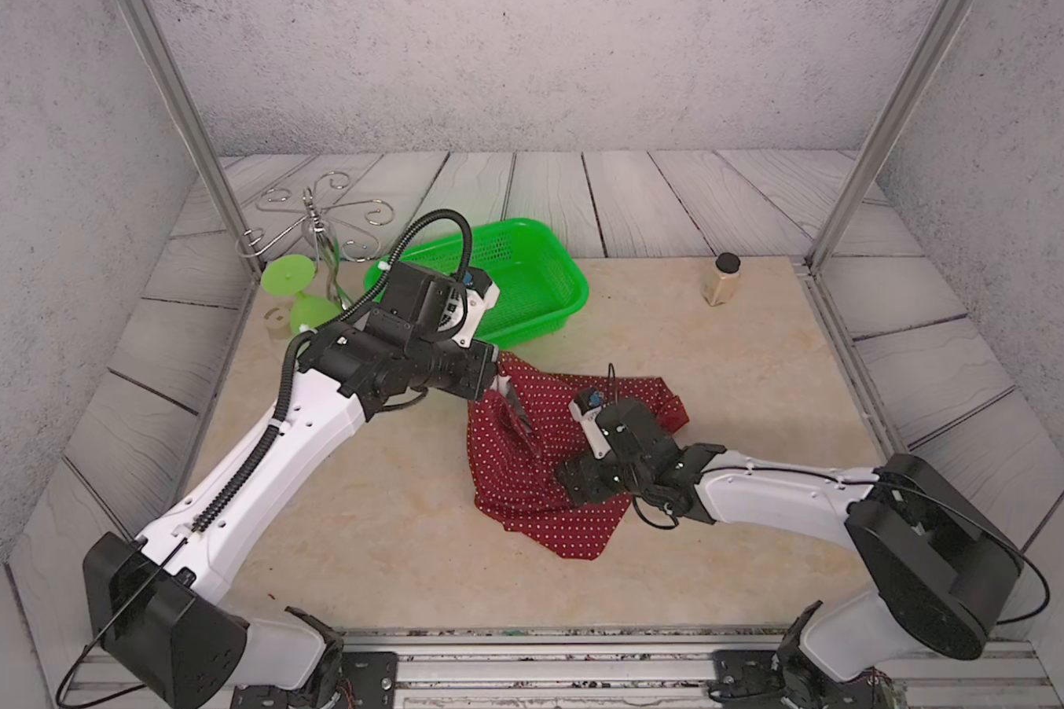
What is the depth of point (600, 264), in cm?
124.5
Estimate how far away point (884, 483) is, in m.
0.490
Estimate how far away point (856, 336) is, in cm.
115.1
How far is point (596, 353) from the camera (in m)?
1.093
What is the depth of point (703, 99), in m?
1.008
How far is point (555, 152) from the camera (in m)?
1.084
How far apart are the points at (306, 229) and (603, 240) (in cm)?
61.1
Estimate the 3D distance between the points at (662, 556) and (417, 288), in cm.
56.6
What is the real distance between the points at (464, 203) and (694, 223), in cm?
46.8
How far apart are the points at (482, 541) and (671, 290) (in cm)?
61.4
